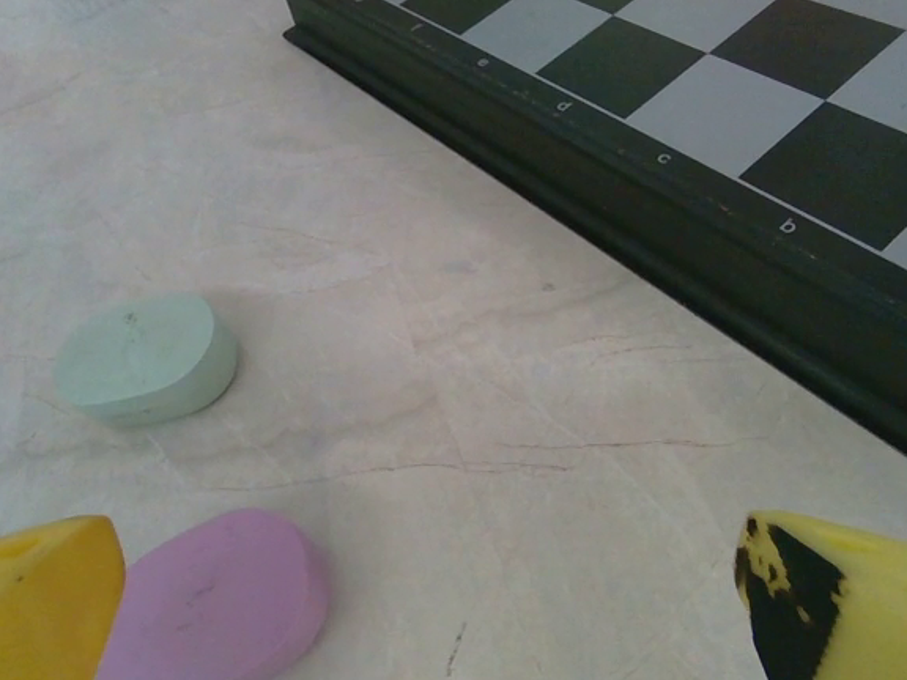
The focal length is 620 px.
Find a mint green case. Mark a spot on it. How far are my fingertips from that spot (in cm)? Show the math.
Where the fingertips would meet: at (427, 547), depth ≈ 9.3 cm
Mint green case: at (145, 359), depth ≈ 20.1 cm
Ahead = object depth − fingertip depth = 20.1 − 9.3 = 10.8 cm
Right of the fingertips ≈ -9.0 cm
Down from the fingertips ≈ -2.0 cm
Straight-line distance = √(ahead² + right² + down²) = √(10.8² + (-9.0)² + (-2.0)²) = 14.2 cm
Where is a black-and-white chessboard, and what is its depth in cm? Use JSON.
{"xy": [662, 76], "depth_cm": 20.0}
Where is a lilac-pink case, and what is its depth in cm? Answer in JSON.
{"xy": [218, 598], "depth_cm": 15.3}
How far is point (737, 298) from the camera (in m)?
0.184
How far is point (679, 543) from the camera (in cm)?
16.2
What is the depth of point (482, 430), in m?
0.191
